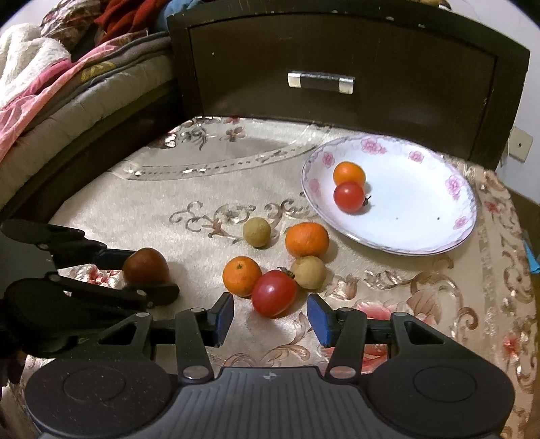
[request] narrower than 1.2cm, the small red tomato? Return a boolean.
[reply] false
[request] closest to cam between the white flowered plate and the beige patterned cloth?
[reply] the white flowered plate
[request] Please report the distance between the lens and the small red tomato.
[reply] 21.1cm
